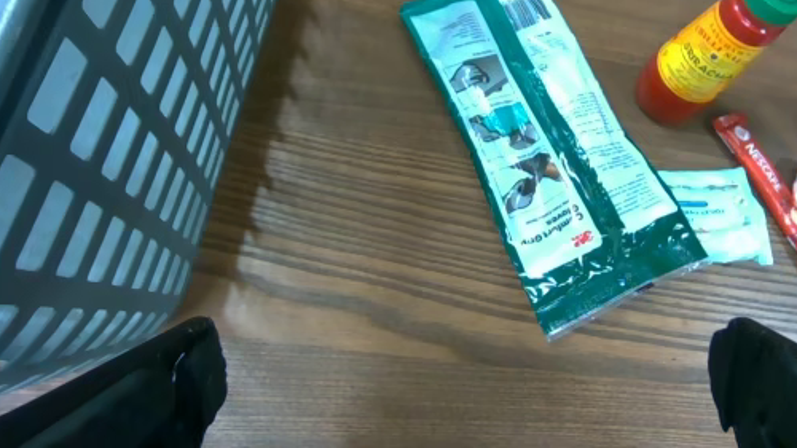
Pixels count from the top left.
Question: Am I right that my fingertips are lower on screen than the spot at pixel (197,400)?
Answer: No

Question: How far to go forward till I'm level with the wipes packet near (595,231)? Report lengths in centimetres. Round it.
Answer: 24 centimetres

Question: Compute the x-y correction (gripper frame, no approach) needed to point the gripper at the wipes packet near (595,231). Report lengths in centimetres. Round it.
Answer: Right by 9 centimetres, down by 14 centimetres

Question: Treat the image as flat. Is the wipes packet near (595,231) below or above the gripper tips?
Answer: Above

